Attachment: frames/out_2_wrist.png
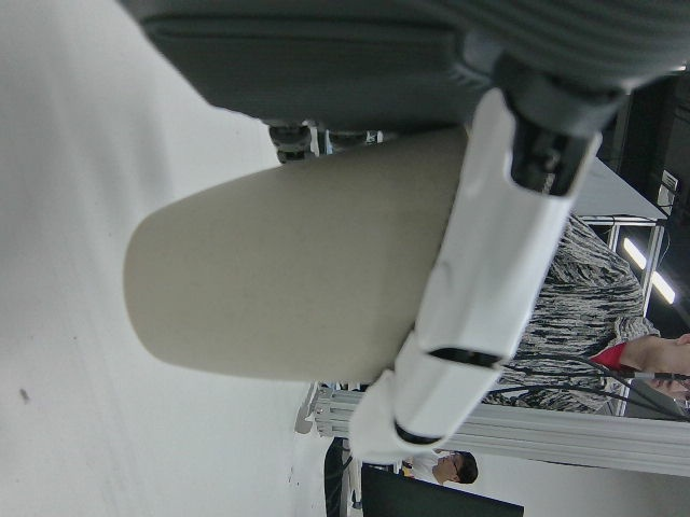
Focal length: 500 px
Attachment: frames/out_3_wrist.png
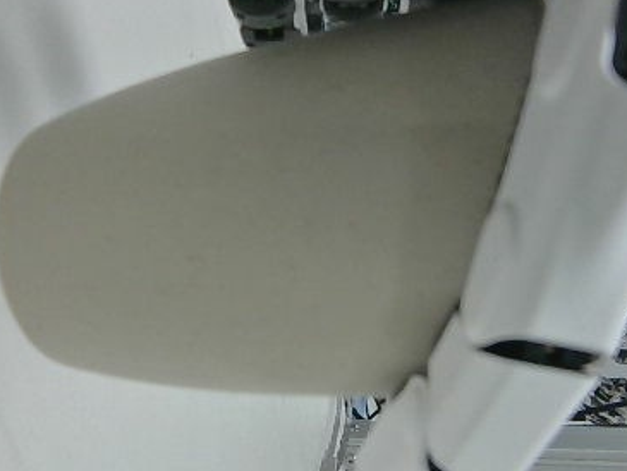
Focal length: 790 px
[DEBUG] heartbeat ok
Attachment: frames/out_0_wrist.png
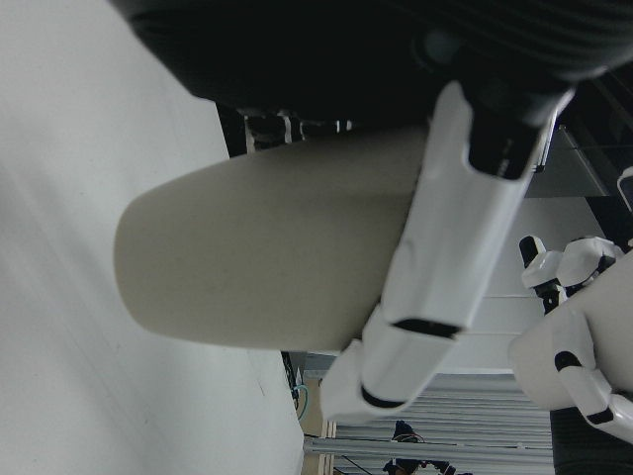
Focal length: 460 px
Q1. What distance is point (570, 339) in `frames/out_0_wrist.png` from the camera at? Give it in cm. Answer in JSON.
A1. {"value_cm": 24.3}

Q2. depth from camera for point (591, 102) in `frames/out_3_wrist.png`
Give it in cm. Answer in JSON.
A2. {"value_cm": 7.6}

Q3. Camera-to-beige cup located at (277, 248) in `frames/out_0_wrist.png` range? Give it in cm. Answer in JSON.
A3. {"value_cm": 11.3}

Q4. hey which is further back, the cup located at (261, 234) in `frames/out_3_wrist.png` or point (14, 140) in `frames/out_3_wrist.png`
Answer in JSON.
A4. {"value": "point (14, 140) in `frames/out_3_wrist.png`"}

